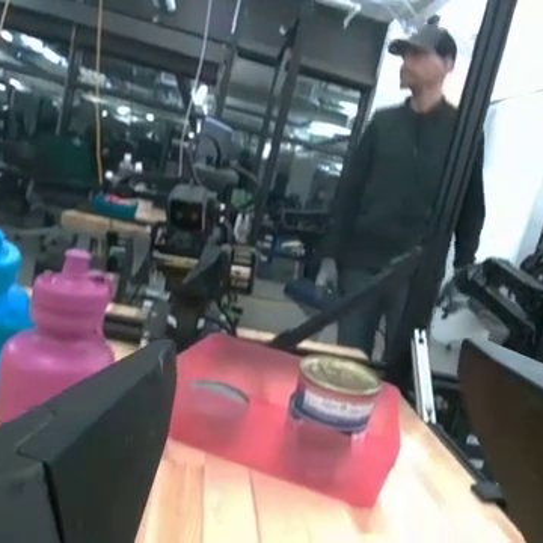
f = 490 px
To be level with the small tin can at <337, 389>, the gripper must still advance 12.1 inches.
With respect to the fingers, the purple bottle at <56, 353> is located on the left.
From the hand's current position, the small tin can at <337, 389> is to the right.
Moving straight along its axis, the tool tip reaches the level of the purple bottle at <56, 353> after 6.9 inches.
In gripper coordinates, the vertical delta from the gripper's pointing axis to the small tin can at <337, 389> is 8.1 inches down.
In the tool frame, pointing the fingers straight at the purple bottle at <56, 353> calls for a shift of 6.1 inches left and 3.8 inches down.
